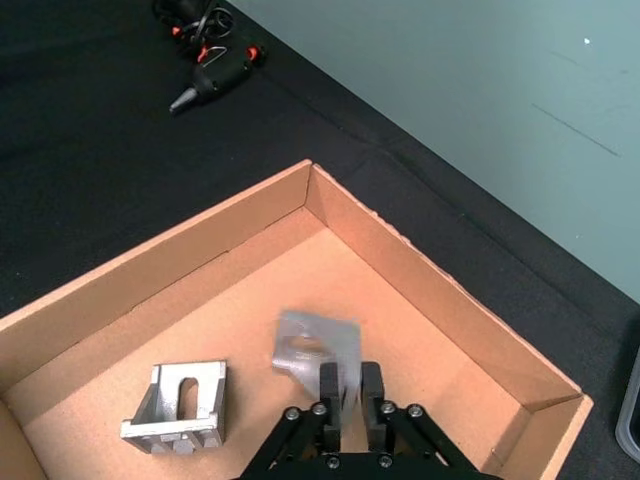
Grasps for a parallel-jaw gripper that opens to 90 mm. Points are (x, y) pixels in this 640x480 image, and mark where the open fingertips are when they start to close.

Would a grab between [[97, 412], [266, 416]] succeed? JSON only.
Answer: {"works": true}

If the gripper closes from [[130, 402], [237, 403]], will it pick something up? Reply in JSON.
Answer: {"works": true}

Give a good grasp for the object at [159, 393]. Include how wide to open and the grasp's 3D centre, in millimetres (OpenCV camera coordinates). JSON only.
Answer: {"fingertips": [[119, 403], [248, 398]], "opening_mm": 57, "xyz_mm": [-62, 74, 180]}

